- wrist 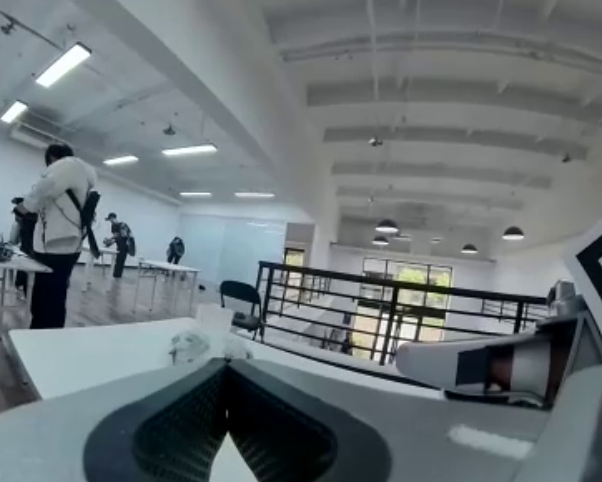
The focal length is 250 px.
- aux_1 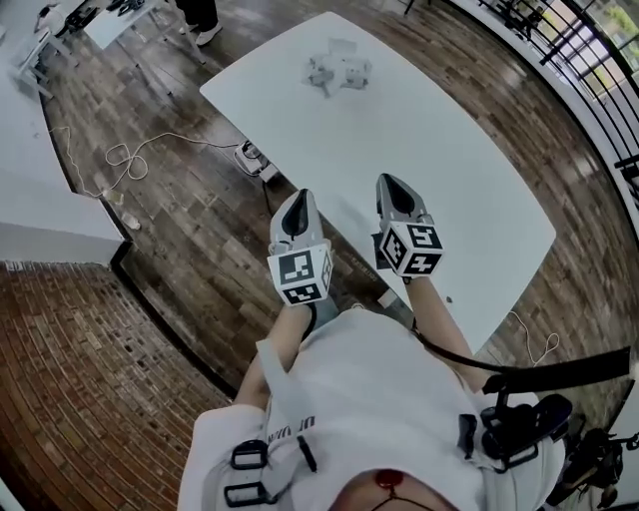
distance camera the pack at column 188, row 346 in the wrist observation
Roughly 0.43 metres.
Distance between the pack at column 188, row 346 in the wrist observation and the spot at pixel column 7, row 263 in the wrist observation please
Roughly 1.36 metres.
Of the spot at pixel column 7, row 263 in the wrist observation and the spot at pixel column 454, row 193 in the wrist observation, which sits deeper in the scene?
The spot at pixel column 454, row 193 in the wrist observation.
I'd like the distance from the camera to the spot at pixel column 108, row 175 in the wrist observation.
Roughly 4.30 metres.
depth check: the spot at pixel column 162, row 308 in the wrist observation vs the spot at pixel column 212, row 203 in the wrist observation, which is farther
The spot at pixel column 212, row 203 in the wrist observation.
